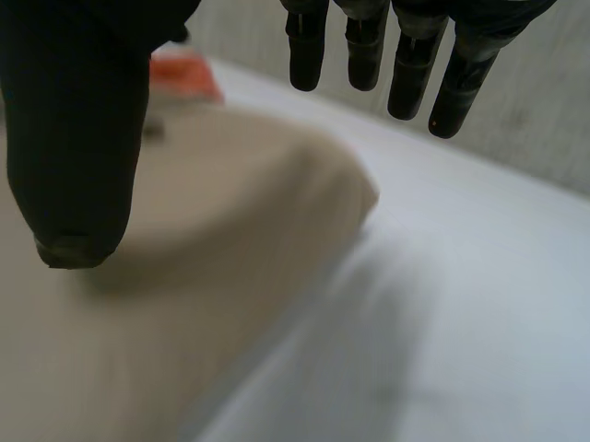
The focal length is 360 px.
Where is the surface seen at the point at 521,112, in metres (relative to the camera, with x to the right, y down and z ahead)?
(0.337, -0.155, 0.529)

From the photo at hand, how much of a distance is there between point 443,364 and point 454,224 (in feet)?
0.62

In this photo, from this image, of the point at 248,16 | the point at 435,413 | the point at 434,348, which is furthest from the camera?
the point at 248,16

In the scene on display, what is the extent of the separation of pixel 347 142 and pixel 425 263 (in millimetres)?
271

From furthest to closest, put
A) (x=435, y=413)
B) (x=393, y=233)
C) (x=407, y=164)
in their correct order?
(x=407, y=164) → (x=393, y=233) → (x=435, y=413)

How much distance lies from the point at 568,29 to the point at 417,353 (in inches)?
20.23

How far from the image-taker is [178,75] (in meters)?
0.53

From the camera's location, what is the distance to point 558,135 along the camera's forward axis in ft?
1.68

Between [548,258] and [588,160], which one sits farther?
[588,160]

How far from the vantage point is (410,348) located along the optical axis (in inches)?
7.92

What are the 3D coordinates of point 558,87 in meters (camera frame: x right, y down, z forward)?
(0.367, -0.181, 0.496)

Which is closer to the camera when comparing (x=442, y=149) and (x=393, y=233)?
(x=393, y=233)

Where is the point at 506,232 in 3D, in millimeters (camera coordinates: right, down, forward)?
(217, 15, 365)

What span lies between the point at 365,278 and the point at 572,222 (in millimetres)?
351

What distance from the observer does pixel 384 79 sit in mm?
620

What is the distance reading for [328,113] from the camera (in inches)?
25.73

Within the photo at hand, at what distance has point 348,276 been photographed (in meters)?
0.24

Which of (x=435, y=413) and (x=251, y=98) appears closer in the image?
(x=435, y=413)

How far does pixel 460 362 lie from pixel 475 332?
32 mm

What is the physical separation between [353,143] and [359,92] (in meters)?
0.19

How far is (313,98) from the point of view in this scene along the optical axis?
0.71 m

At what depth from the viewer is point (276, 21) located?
0.70 m

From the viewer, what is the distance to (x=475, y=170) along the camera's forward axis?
53.8cm
